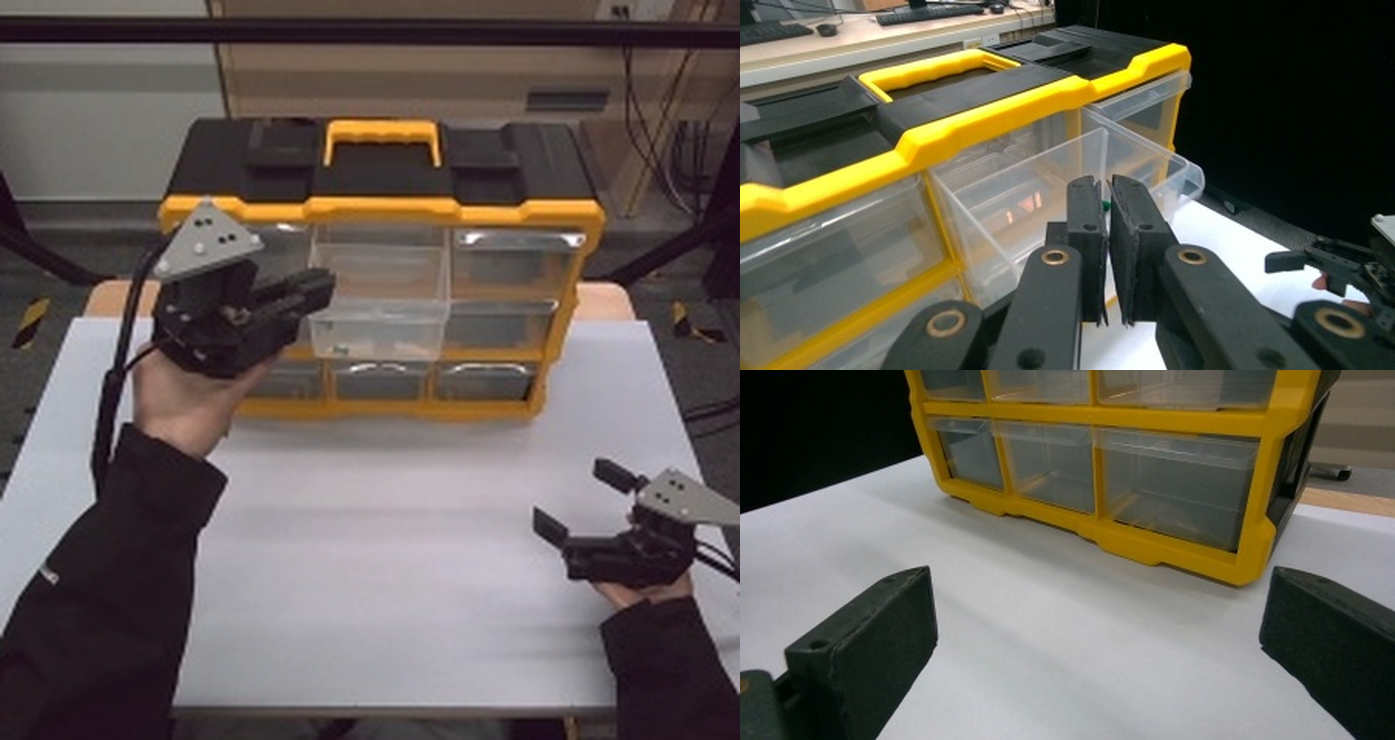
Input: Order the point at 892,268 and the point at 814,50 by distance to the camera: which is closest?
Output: point at 892,268
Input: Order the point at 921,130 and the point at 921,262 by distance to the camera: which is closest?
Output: point at 921,130
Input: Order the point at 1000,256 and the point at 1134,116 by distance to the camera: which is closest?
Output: point at 1000,256
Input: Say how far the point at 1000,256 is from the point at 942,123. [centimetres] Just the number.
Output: 8.8
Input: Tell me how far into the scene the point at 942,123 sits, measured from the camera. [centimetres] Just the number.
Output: 18.6
